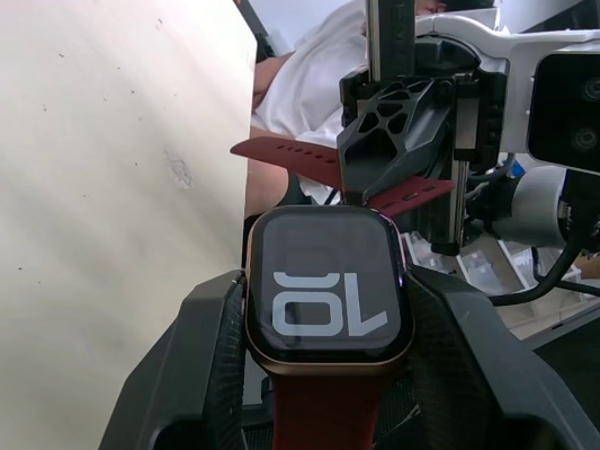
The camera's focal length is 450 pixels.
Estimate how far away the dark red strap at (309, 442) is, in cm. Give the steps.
Physical size ≈ 2.1 cm
Opposite edges: (274, 441), (372, 444)
Size in the image = √((372 − 274)² + (444 − 441)²) = 98 px
Distance from the camera = focal length × physical size ÷ size in the image = 450 × 2.1 ÷ 98 = 9.6 cm
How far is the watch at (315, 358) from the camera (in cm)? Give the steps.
Physical size ≈ 2.8 cm
Opposite edges: (253, 358), (404, 358)
Size in the image = 404 − 253 = 151 px
Distance from the camera = focal length × physical size ÷ size in the image = 450 × 2.8 ÷ 151 = 8.3 cm
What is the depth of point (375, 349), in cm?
8.1
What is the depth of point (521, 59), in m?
0.160
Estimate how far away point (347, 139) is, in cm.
12.6
